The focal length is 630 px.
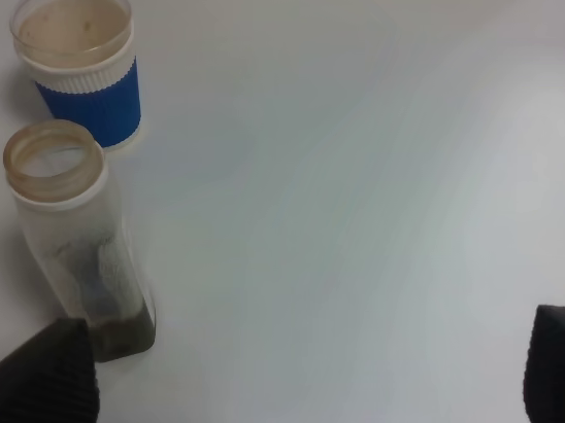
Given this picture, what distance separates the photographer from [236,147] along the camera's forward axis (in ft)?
1.49

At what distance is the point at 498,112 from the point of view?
0.50 metres

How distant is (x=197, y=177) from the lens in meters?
0.43

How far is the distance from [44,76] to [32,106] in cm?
8.8

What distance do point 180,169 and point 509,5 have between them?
1.195 ft

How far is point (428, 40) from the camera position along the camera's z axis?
0.55m

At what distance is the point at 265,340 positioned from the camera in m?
0.36

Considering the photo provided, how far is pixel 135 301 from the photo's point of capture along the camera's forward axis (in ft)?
1.08

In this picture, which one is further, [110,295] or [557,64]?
[557,64]

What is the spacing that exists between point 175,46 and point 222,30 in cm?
4.5

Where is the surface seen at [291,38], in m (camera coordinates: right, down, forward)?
(0.008, -0.148, 0.538)

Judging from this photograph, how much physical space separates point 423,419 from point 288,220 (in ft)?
0.49

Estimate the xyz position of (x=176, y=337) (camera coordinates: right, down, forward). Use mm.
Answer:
(-60, 72, 360)

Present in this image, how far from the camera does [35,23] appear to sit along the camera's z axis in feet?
1.32

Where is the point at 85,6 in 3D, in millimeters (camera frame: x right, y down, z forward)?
(-128, -133, 415)

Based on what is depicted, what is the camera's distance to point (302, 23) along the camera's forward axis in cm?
55.2

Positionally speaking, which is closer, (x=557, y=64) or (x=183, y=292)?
(x=183, y=292)

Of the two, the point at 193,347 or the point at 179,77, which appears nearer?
the point at 193,347

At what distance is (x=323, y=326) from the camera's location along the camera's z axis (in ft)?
1.21

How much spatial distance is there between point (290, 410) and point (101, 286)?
120 millimetres

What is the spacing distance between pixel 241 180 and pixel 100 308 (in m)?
0.15
